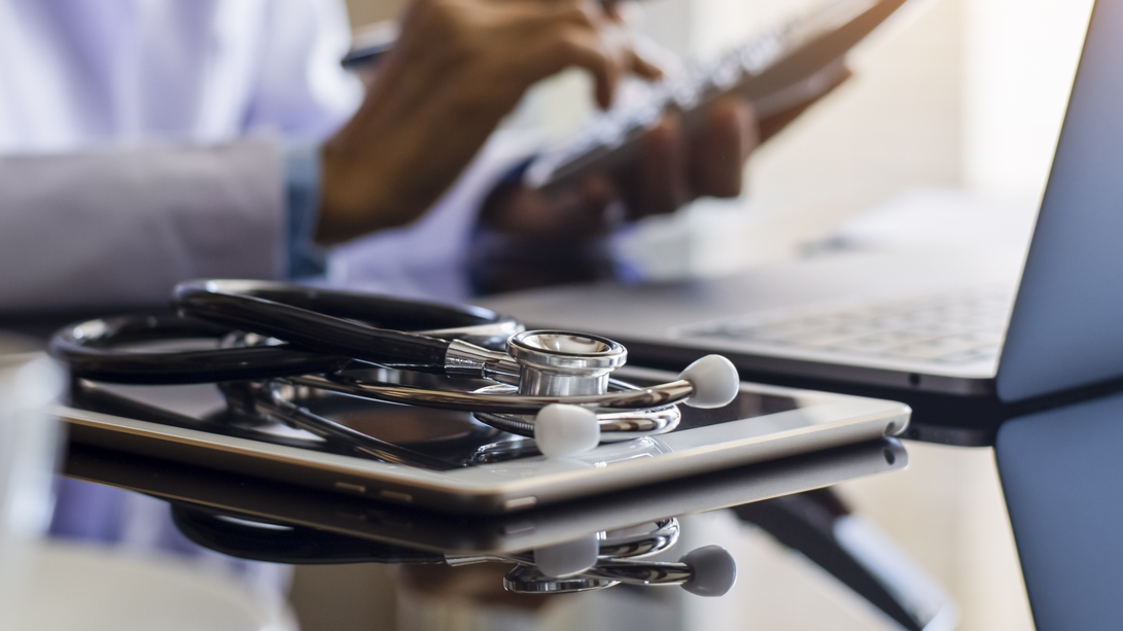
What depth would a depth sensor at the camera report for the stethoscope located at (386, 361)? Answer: Close to 523 millimetres.
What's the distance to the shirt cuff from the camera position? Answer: 949 millimetres, roughly.
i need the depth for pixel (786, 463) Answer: Depth: 524 millimetres.
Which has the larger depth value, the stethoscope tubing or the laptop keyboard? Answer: It would be the laptop keyboard.
